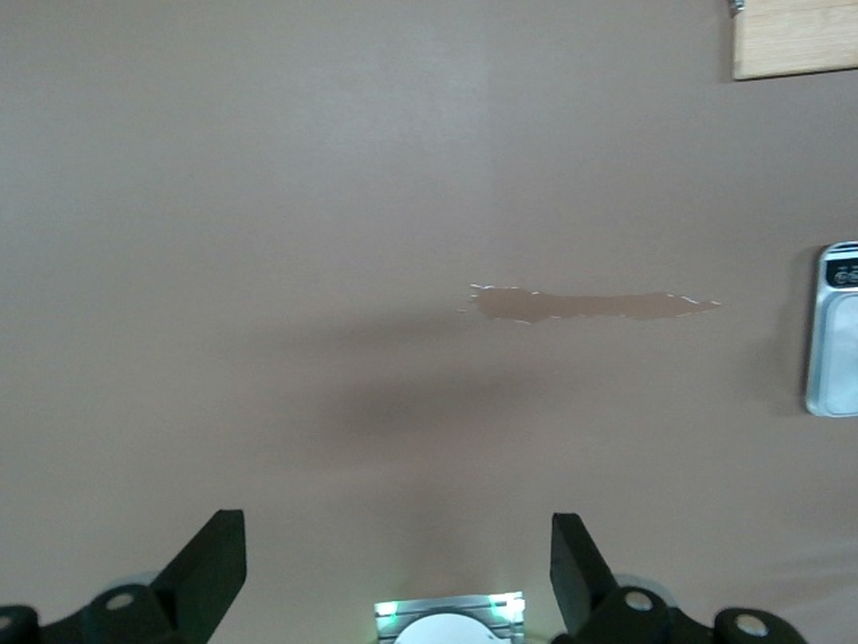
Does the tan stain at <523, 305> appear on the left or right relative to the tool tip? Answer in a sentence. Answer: To grasp the tan stain at <523, 305>, the jaws have to slide right.
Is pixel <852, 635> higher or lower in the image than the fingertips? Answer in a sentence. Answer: Pixel <852, 635> is lower in the image.
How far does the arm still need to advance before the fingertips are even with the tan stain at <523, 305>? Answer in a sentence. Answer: The forward offset of the tan stain at <523, 305> from the gripper's fingertips along the approach axis is 16.7 inches.
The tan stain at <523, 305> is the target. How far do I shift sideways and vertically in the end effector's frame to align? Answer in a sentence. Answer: The sideways and vertical offset from the gripper's axis to the tan stain at <523, 305> is 4.4 inches to the right and 2.0 inches up.
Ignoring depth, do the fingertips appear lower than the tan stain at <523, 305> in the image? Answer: Yes.
